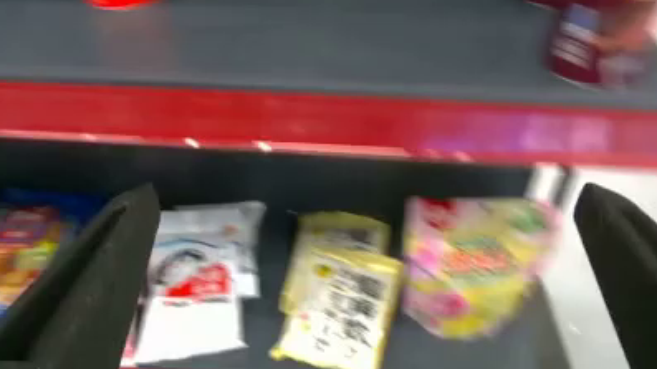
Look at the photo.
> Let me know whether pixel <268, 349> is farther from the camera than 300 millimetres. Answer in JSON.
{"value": true}
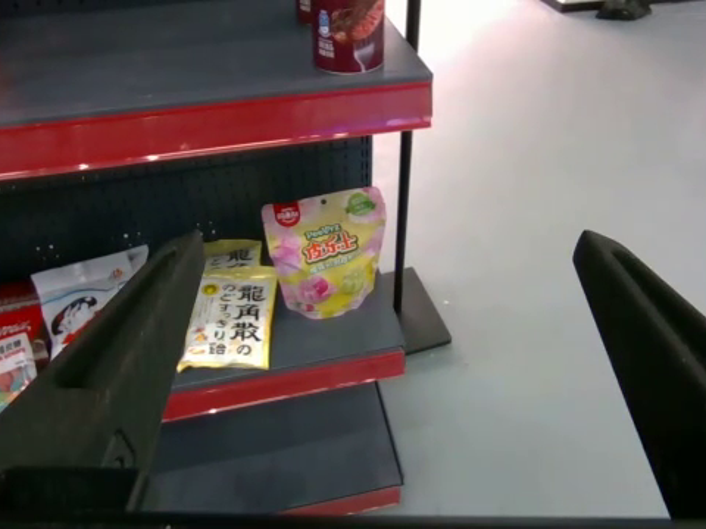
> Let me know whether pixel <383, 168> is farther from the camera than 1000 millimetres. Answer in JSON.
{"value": true}
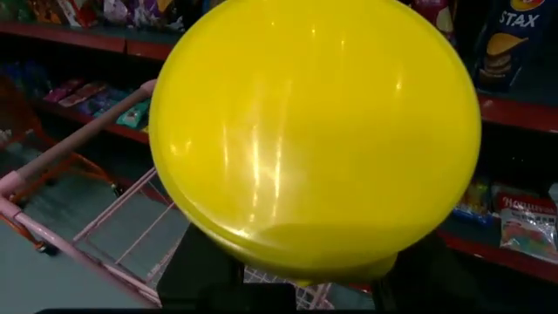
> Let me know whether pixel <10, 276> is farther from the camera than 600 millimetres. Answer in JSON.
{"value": true}
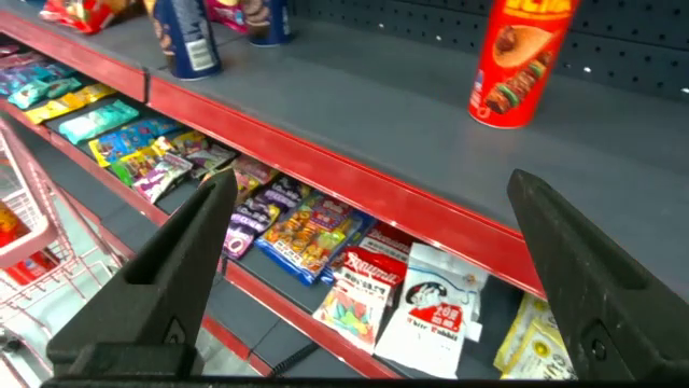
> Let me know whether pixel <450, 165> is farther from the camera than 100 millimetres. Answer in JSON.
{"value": true}
